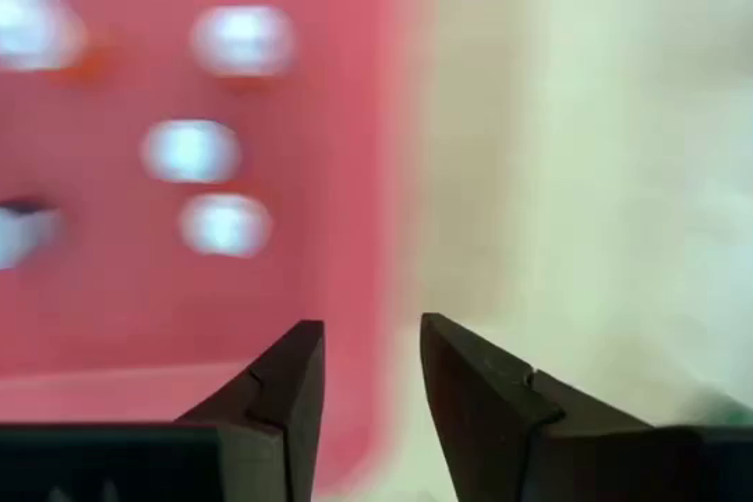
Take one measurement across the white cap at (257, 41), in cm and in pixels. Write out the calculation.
Physical size ≈ 3.4 cm
Edge pixels: (193, 41), (293, 41)
Size in pixels = 293 − 193 = 100 px
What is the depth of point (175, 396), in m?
0.182
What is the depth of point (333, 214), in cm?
17.7
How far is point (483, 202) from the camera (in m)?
0.190
